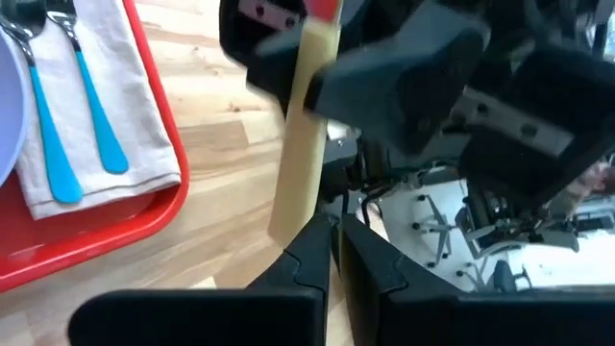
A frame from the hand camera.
depth to pixel <430, 230> (millimeters): 3266
estimated depth of pixel <78, 130> (millimeters): 260
foreground pick, the tan napkin at pixel <144, 144> vs pixel <330, 312>: tan napkin at pixel <144, 144>
pixel <594, 124> observed depth (millimeters): 118
nearer item, pixel <89, 140> vs pixel <381, 30>: pixel <381, 30>
